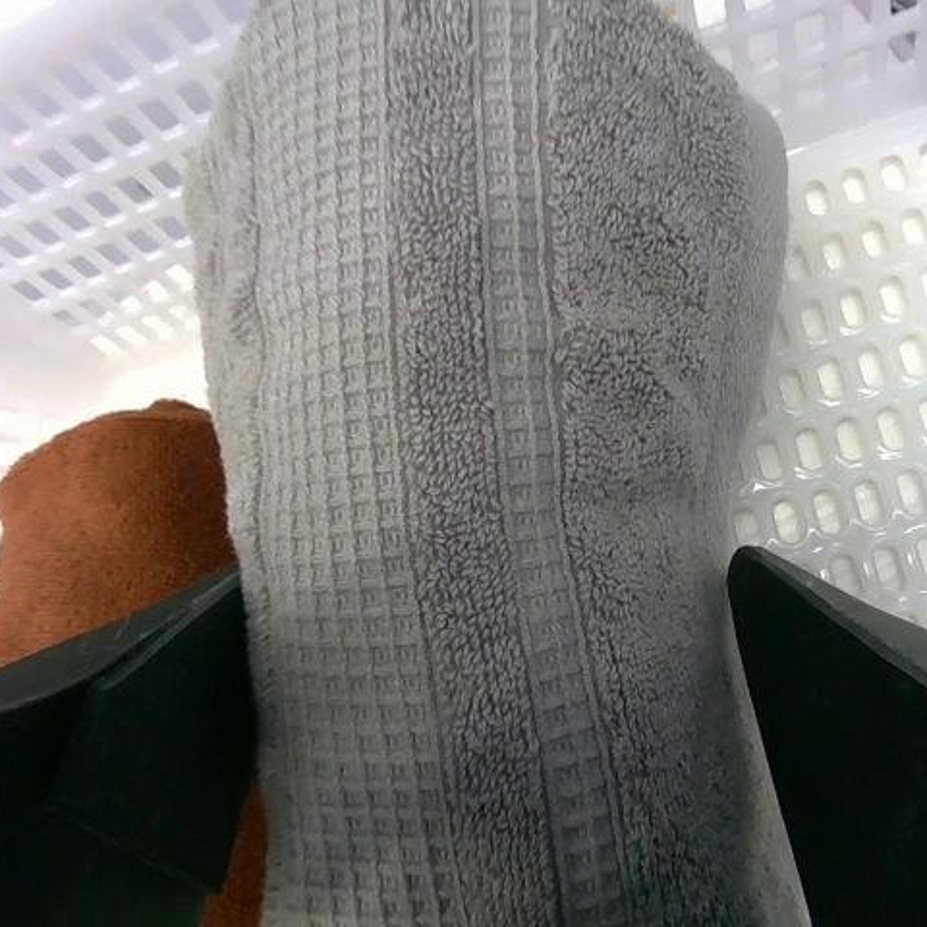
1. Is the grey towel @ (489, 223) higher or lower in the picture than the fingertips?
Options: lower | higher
higher
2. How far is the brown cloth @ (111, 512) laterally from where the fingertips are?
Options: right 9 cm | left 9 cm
left 9 cm
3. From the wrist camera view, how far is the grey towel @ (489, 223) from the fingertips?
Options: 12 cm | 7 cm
7 cm
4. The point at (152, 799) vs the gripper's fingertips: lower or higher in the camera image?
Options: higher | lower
lower
